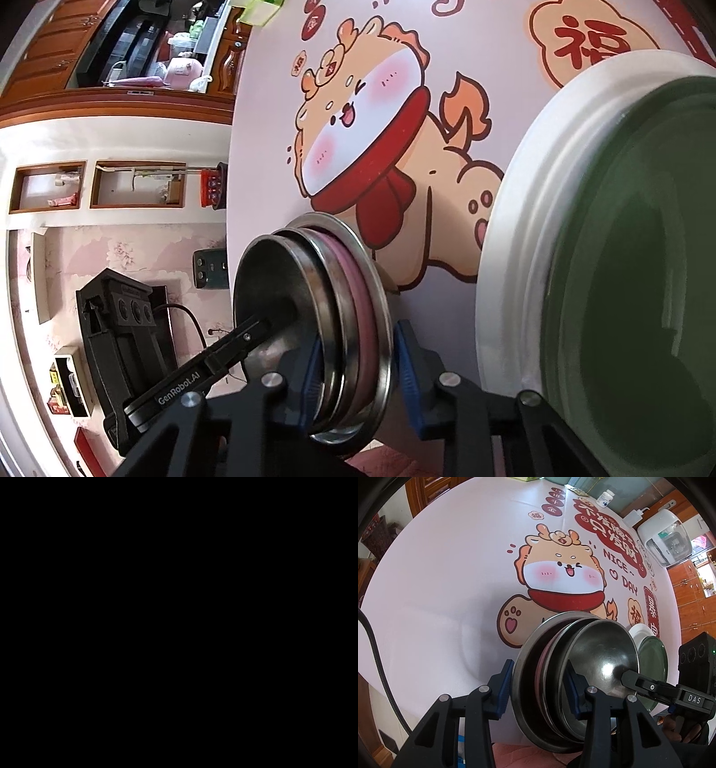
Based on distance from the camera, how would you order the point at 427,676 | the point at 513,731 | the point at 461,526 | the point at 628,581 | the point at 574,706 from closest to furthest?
1. the point at 574,706
2. the point at 427,676
3. the point at 513,731
4. the point at 461,526
5. the point at 628,581

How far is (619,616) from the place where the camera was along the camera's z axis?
23.8cm

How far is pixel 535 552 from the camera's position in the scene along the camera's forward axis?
20.0 centimetres

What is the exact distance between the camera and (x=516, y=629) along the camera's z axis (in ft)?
0.557

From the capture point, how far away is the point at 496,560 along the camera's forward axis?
0.581 ft

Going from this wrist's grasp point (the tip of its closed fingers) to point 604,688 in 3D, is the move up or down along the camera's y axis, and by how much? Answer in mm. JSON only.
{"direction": "down", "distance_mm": 34}

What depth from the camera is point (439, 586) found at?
14.5 centimetres

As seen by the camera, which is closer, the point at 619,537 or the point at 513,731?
the point at 513,731

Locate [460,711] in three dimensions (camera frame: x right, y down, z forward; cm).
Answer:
(-4.6, 5.0, 6.3)

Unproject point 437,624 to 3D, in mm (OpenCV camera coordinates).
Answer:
(-122, -5, 138)

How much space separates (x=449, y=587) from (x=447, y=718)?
15.8 cm

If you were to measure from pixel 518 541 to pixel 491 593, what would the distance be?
106mm

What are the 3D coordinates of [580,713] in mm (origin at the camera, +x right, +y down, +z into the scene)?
(25, 48, 64)

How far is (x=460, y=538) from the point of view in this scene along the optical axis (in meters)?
0.164

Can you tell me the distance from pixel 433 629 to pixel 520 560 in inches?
6.13

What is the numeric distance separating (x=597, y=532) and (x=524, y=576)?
285 mm

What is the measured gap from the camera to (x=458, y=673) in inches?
5.43

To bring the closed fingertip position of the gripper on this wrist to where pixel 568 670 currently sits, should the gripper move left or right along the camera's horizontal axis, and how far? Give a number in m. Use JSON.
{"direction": "right", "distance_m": 0.025}

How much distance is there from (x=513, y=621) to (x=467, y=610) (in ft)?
0.199

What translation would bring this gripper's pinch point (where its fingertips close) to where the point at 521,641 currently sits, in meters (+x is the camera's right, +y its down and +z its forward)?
(-0.018, -0.018, 0.038)

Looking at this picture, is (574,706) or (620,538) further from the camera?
(620,538)

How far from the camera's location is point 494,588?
0.169 m

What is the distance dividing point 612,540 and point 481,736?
1.587 ft

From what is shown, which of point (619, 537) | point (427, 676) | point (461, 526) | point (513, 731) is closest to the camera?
point (427, 676)

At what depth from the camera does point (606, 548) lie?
0.276 metres

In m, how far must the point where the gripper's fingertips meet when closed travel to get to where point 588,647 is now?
0.058

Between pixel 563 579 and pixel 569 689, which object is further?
pixel 563 579
